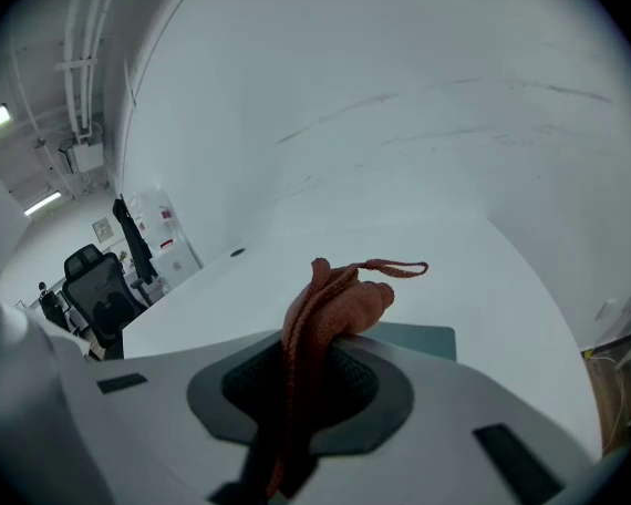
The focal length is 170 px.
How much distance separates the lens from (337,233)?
48.4cm

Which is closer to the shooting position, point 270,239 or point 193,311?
point 193,311

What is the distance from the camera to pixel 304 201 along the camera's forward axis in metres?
0.51

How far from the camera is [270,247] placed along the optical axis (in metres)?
0.56

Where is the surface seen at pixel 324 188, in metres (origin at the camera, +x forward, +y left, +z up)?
(0.464, -0.028, 0.184)

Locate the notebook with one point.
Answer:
[426, 339]

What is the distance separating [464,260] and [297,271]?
322mm

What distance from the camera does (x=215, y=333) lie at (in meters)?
0.26

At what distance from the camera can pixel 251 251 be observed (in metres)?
0.58

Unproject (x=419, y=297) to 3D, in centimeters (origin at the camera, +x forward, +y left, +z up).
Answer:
(20.8, -14.3, -6.2)

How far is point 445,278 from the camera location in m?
0.22

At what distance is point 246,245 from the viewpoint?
2.244 ft

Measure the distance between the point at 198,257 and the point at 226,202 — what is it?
2.473 feet

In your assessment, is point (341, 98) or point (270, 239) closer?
point (341, 98)

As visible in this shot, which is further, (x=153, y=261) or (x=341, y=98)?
(x=153, y=261)

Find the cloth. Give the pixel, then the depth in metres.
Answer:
(338,303), 0.095 metres

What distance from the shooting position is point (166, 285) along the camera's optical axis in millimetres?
1074

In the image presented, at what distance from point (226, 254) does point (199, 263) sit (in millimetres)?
773

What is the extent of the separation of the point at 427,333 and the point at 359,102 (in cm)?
47.2
